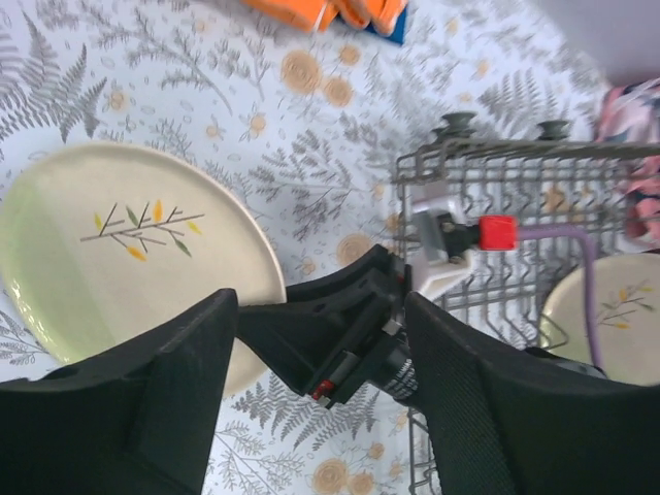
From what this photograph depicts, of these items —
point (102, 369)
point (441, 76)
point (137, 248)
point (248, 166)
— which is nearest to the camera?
point (102, 369)

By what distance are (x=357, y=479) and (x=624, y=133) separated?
53.5 cm

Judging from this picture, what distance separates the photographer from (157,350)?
3.49 inches

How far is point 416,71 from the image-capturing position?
426mm

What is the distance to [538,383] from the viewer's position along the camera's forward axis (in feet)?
0.22

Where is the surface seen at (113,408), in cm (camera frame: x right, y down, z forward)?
(-3.4, 2.5, 6.5)

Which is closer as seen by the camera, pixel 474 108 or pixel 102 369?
pixel 102 369

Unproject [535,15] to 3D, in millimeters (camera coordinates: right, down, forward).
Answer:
(257, -282, 480)

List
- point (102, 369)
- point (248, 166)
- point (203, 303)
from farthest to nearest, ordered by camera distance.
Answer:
point (248, 166) > point (203, 303) > point (102, 369)

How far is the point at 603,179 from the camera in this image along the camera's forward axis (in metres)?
0.54

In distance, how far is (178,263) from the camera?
0.29 meters

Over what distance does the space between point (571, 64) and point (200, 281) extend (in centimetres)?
52.6

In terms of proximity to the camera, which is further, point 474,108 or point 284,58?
point 474,108

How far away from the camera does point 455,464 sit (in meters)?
0.09

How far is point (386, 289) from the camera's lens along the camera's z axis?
236mm

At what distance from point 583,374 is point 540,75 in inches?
20.55

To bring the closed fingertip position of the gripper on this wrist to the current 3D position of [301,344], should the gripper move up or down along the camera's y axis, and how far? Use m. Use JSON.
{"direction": "down", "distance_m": 0.044}

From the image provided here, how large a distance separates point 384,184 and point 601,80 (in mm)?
357

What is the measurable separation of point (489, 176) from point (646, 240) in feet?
0.91

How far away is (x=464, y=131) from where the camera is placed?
34.1cm

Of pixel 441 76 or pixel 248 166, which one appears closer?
pixel 248 166

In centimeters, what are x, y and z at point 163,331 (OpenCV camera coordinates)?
(-4.0, 2.0, 10.2)

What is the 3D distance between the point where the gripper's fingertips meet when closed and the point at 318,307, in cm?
10.8

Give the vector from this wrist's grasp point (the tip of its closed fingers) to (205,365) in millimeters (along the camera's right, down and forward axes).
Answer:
(-31, 14, -37)

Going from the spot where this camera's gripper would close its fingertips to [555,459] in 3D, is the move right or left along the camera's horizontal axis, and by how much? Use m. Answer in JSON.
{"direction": "right", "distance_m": 0.034}

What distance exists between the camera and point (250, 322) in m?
0.27

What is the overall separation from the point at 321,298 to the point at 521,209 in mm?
342
